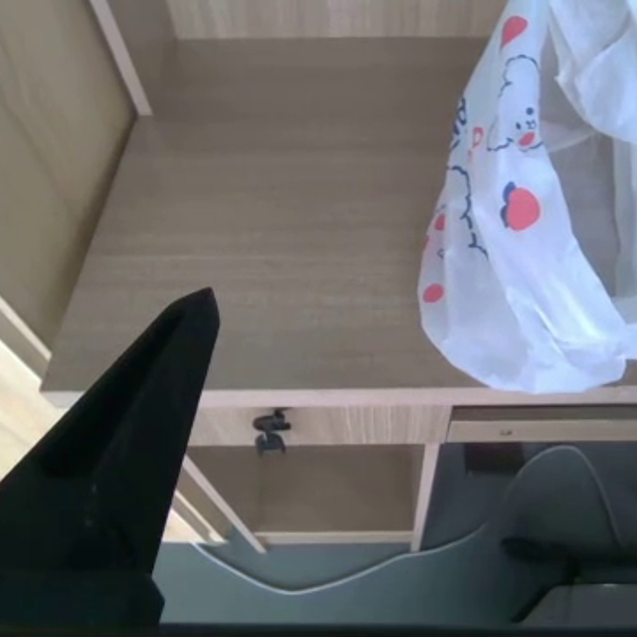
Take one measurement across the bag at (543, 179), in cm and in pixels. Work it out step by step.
True size ~ 25.5 cm
Edge pixels: (493, 37), (614, 379)
Apparent size = sqrt((614 - 493)**2 + (379 - 37)**2) = 363 px
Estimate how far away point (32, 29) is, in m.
0.467
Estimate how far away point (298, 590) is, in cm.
104.2
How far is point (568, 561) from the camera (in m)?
1.058
